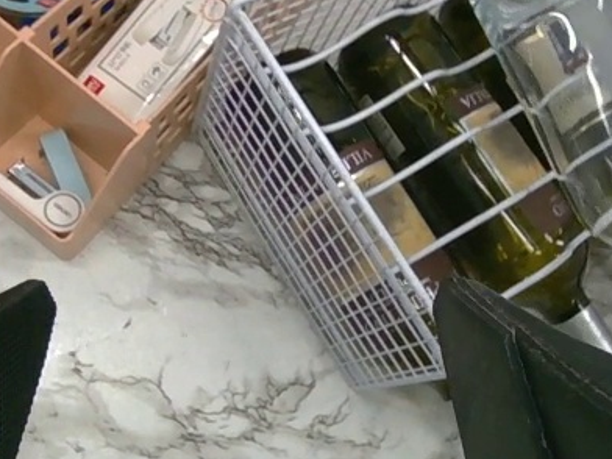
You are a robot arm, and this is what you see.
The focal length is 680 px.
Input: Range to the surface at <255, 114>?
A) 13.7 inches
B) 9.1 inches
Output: A)
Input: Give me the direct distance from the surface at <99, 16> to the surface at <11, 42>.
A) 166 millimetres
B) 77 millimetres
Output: B)
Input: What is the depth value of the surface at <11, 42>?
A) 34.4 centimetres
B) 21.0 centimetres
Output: A)
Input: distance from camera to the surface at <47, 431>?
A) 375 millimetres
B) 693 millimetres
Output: A)
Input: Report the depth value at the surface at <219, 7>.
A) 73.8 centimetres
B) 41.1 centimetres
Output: B)
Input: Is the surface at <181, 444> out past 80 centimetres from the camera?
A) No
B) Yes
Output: A)
